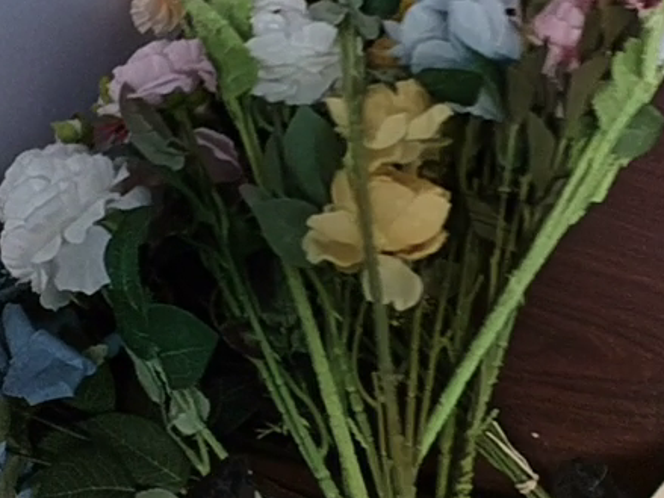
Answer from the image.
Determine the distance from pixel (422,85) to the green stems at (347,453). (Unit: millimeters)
around 170 mm
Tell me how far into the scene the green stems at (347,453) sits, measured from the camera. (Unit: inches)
around 8.1 in
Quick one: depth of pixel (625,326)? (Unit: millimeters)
around 263 mm
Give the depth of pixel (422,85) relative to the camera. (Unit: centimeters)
around 22.9 cm
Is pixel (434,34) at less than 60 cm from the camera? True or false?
true
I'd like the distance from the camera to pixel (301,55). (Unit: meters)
around 0.247 m
